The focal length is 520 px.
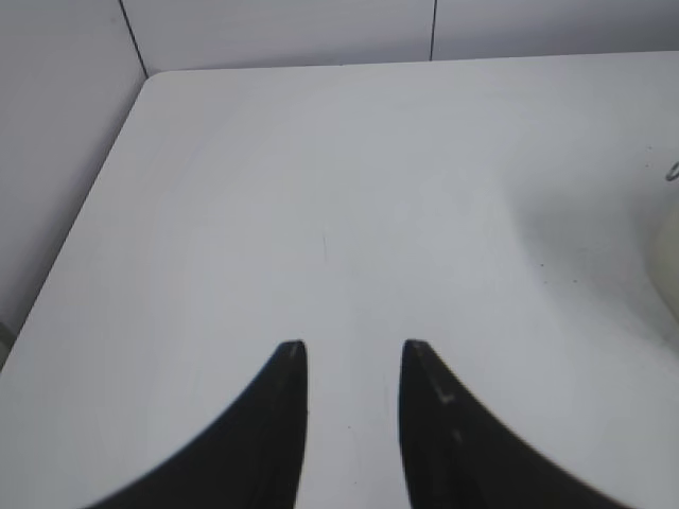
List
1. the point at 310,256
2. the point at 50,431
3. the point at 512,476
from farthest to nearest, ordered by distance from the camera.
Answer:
the point at 310,256 > the point at 50,431 > the point at 512,476

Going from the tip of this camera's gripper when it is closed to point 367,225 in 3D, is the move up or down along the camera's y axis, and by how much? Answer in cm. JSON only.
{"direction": "up", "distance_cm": 4.3}

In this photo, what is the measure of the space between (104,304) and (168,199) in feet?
0.430

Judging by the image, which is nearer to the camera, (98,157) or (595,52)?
(98,157)

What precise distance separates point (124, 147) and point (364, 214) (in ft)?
0.963

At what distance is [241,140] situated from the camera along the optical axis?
0.594 m

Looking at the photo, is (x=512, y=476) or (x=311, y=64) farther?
(x=311, y=64)

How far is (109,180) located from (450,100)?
1.300 ft

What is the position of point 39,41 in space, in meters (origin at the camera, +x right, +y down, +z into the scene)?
(-0.290, -0.189, 0.509)

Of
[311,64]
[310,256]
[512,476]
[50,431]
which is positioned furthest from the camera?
[311,64]

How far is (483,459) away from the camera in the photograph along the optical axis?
0.238 feet

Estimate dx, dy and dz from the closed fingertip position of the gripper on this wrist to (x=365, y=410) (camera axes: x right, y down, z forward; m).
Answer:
(0.016, 0.090, 0.246)

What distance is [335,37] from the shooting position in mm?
720

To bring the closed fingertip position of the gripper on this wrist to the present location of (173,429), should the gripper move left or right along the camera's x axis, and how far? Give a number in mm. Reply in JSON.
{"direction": "left", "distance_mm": 117}

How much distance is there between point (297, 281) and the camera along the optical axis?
44.8cm

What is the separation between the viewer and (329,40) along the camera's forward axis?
0.722 meters

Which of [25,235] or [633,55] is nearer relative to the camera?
[25,235]

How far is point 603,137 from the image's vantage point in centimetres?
56.5

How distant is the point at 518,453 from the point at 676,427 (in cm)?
35.1

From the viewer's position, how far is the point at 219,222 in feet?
1.652

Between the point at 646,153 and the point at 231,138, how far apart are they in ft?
1.457

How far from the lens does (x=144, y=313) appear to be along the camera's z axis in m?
0.433

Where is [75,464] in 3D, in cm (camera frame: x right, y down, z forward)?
(-17.6, 15.2, 35.1)

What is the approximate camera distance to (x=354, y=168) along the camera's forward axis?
1.803 ft

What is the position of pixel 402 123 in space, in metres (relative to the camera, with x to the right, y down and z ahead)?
(0.072, -0.131, 0.600)

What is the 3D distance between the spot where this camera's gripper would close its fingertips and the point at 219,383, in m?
0.291

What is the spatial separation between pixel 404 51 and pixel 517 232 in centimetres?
37.4
